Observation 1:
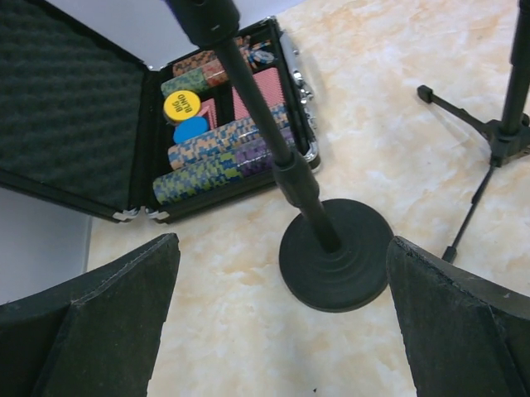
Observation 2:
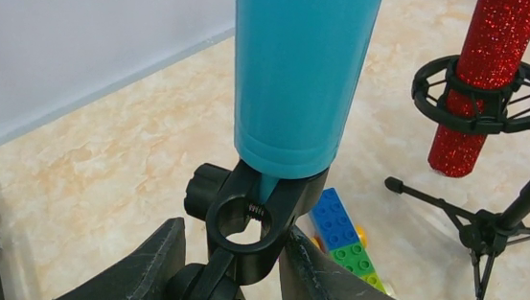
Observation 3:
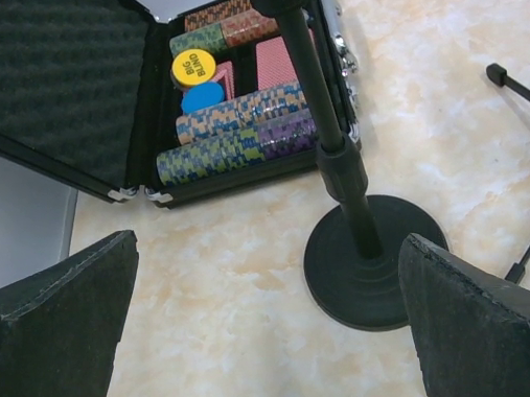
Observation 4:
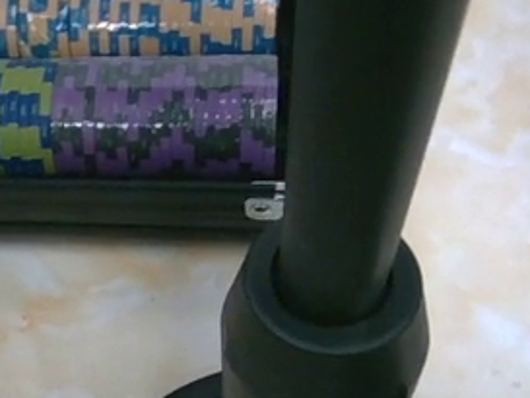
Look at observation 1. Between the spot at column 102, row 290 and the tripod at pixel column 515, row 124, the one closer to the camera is the spot at column 102, row 290.
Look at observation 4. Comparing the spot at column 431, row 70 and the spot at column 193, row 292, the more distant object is the spot at column 193, row 292.
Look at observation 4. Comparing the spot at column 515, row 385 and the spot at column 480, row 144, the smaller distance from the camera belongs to the spot at column 515, row 385.
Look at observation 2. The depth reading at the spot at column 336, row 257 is 38.8cm.
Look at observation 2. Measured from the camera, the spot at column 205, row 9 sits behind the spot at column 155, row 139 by 10.2cm.
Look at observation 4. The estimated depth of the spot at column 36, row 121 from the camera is 24.8cm.
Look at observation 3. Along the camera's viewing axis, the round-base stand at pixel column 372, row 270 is 33.3cm out.
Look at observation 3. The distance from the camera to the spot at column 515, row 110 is 38.5cm.
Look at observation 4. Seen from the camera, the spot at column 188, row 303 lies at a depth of 26.0cm.
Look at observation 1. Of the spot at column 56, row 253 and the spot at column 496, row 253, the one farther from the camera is the spot at column 56, row 253.
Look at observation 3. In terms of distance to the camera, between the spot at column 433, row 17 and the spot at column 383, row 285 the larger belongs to the spot at column 433, row 17.
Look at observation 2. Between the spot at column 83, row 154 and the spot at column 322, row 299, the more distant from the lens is the spot at column 83, row 154.
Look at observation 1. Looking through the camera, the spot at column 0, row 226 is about 42.5cm away.
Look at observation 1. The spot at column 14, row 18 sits 44.3cm from the camera.
